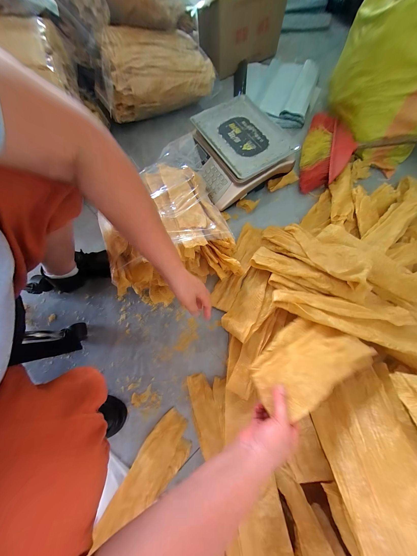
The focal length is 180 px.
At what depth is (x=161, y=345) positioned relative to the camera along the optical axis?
541 mm

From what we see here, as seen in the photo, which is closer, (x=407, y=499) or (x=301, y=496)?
(x=407, y=499)

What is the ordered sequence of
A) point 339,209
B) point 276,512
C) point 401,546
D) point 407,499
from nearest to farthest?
1. point 401,546
2. point 407,499
3. point 276,512
4. point 339,209

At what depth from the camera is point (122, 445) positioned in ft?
1.553

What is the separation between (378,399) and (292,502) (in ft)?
0.820

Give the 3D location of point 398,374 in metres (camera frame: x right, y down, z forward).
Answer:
(0.346, 0.175, 0.331)

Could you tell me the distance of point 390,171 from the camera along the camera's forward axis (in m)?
0.689

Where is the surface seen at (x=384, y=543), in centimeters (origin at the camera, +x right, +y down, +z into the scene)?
(21.7, 32.7, 22.4)

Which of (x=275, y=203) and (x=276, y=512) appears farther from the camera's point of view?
(x=275, y=203)

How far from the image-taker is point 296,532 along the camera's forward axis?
0.308m

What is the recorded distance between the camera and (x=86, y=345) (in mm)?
549

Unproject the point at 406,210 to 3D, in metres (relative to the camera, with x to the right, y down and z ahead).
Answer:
(0.596, -0.204, 0.548)

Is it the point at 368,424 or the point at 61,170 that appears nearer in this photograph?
the point at 61,170

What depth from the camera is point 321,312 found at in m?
0.425

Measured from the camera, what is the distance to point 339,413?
0.347 m

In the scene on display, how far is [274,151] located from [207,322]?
24.08 inches

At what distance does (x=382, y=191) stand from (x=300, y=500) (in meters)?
0.850

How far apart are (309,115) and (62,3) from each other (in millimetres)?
917

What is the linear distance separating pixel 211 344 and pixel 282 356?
0.237 m

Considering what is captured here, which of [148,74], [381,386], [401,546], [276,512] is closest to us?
[401,546]

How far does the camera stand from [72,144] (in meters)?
0.208

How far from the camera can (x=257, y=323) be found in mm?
477

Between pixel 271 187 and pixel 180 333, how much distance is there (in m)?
0.610
